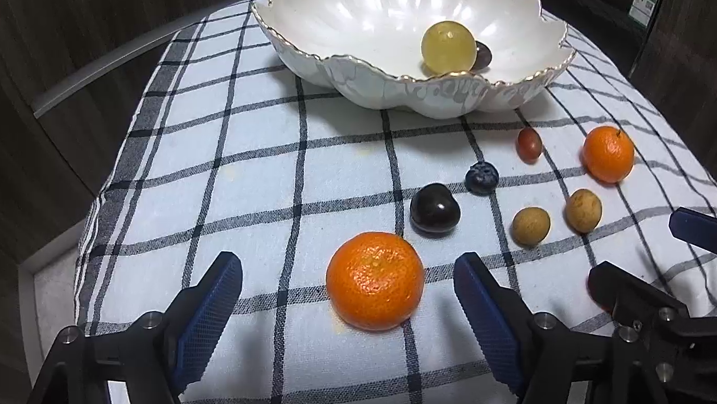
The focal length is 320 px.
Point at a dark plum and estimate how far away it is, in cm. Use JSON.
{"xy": [435, 209], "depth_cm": 16.1}
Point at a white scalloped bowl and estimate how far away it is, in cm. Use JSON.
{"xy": [351, 25], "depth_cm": 32.4}
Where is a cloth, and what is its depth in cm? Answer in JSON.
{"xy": [247, 155], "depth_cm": 21.3}
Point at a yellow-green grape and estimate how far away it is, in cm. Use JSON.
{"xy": [448, 47], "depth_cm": 23.1}
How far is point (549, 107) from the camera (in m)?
0.246
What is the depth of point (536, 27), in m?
0.257
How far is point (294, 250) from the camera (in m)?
0.167
